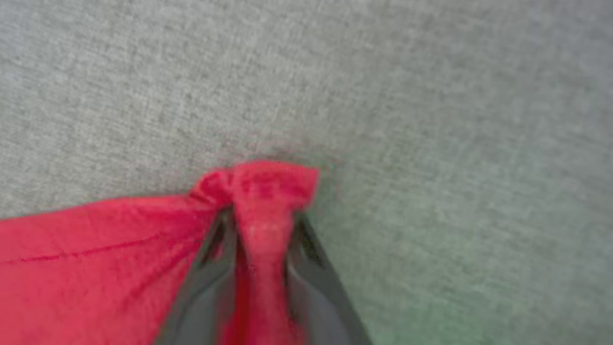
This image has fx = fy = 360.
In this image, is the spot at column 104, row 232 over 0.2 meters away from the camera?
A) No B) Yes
A) No
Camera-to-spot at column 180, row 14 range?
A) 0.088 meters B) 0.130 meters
A) 0.088 meters
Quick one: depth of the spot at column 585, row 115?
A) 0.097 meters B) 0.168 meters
A) 0.097 meters
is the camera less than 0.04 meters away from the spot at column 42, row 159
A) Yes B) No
B) No
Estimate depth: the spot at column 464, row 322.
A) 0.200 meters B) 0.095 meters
B) 0.095 meters
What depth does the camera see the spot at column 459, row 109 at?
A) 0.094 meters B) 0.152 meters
A) 0.094 meters
